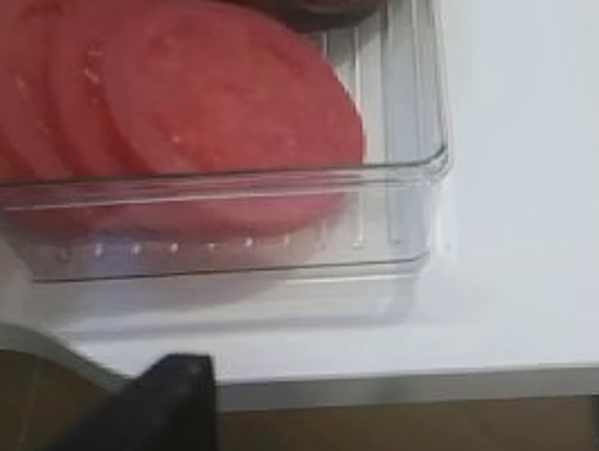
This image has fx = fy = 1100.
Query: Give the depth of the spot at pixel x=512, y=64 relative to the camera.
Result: about 0.370 m
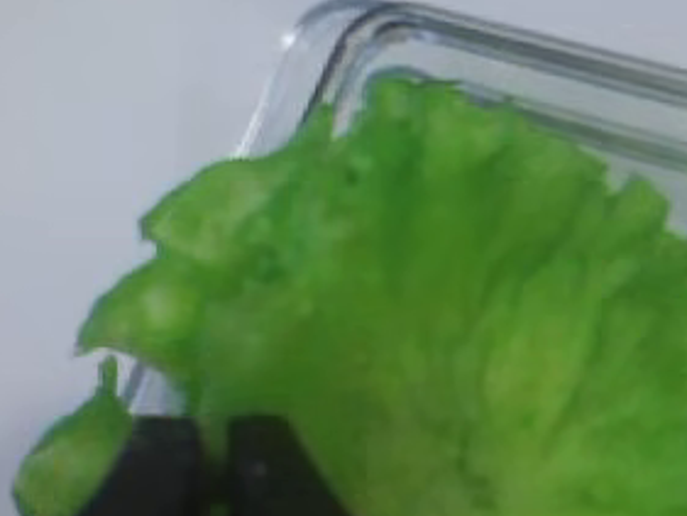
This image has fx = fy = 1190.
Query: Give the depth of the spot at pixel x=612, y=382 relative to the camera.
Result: about 0.166 m
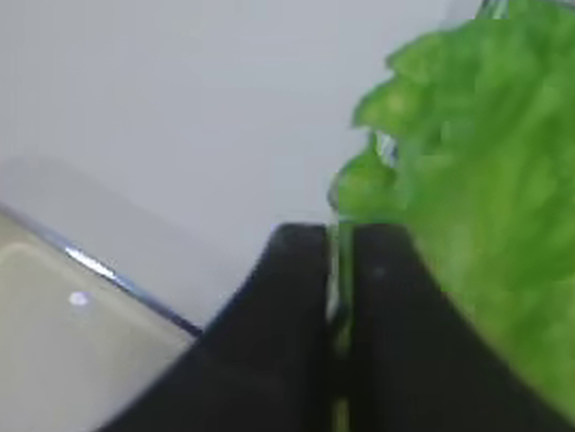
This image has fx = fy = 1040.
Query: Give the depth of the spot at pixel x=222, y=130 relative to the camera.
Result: about 0.368 m
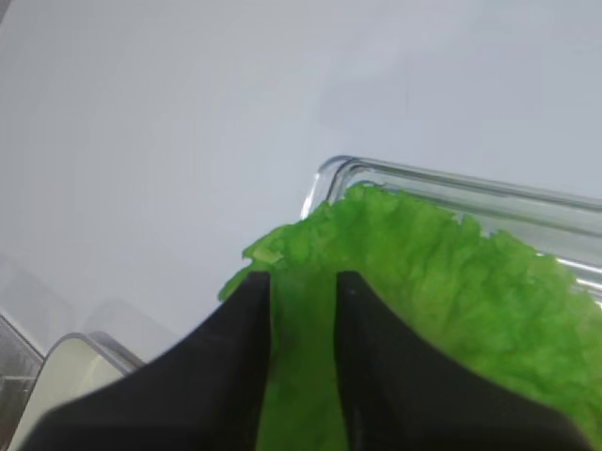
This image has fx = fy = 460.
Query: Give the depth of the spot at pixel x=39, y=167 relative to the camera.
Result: about 0.410 m
